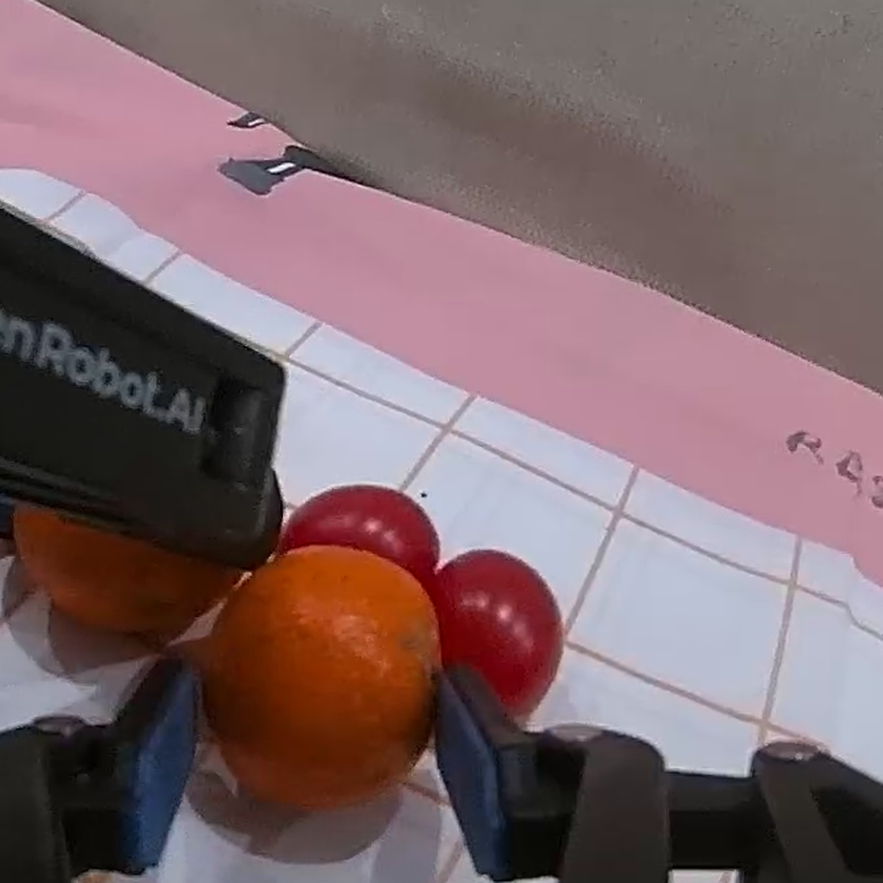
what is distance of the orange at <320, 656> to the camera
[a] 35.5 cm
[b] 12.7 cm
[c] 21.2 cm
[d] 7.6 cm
[b]
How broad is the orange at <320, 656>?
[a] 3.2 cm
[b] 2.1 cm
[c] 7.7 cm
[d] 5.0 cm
[a]
